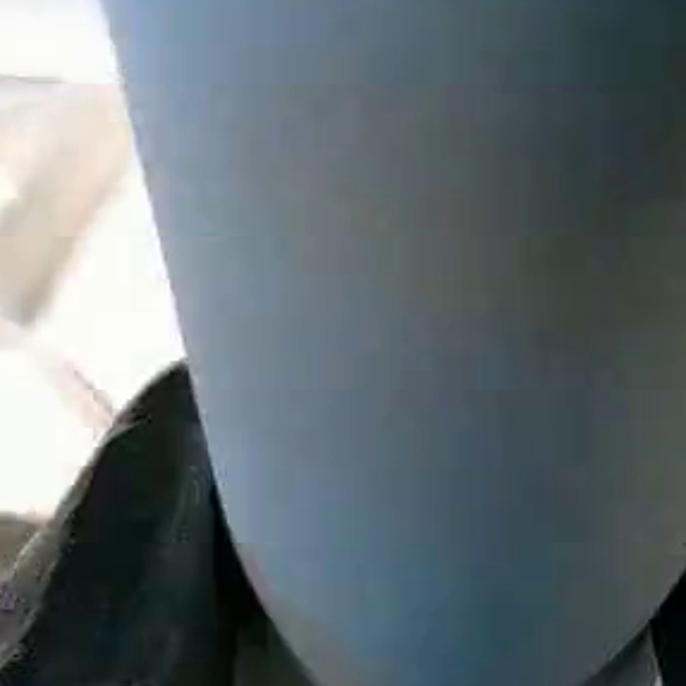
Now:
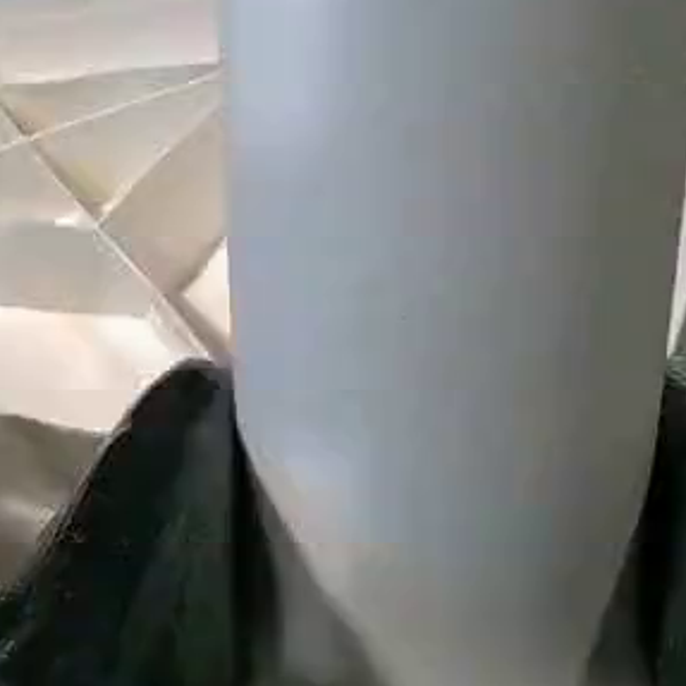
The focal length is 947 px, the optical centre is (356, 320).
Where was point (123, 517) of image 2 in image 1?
on the gripper
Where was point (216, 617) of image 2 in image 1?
on the gripper
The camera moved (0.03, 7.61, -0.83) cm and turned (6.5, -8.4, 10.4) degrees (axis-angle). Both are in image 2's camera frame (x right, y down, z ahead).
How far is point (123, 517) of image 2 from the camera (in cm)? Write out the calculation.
Same point in image 1: it moves with the camera, so can't triangulate
Estimated depth: about 7.2 cm
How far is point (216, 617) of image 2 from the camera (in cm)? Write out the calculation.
Same point in image 1: it moves with the camera, so can't triangulate
Estimated depth: about 8.0 cm
